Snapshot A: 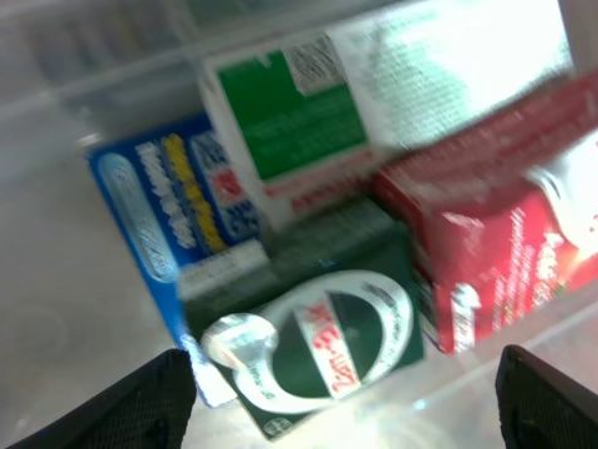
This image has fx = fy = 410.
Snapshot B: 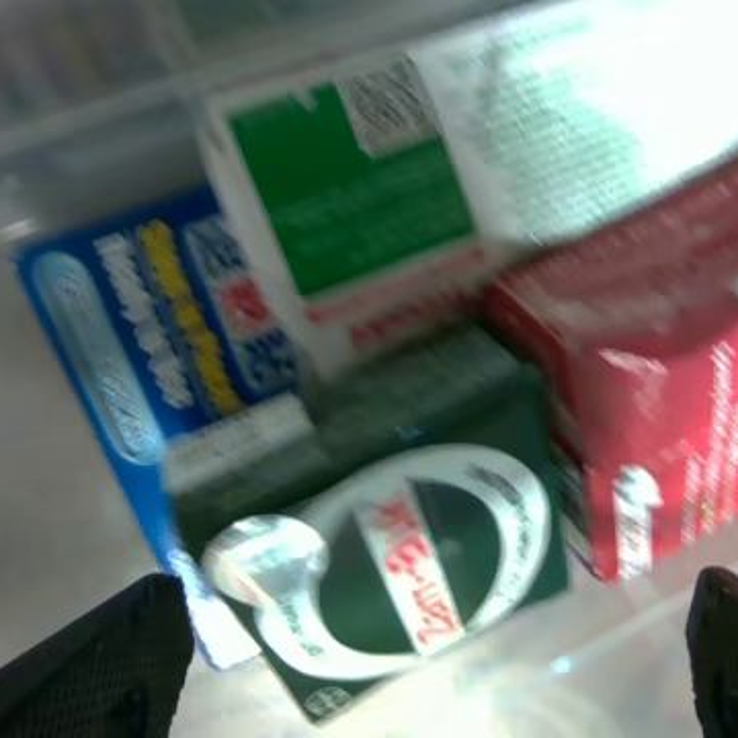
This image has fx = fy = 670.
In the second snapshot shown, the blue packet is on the left.
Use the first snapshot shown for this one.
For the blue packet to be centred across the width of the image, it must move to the right.
